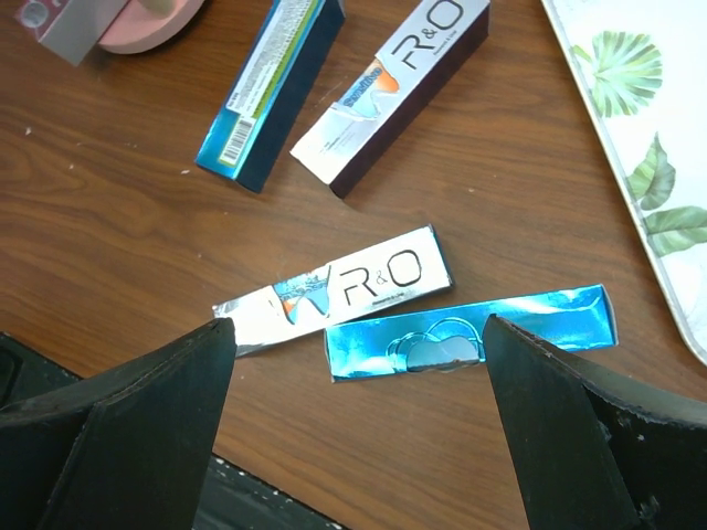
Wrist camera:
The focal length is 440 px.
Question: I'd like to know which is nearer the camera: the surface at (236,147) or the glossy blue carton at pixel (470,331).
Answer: The glossy blue carton at pixel (470,331)

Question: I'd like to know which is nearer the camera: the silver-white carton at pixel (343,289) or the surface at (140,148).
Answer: The silver-white carton at pixel (343,289)

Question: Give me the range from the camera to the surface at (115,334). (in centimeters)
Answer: Approx. 42.3 centimeters

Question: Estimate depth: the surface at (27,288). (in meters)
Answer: Approx. 0.464 meters

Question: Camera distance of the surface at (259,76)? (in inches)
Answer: Approx. 14.6 inches

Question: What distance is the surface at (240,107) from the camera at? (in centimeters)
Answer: Approx. 37.2 centimeters

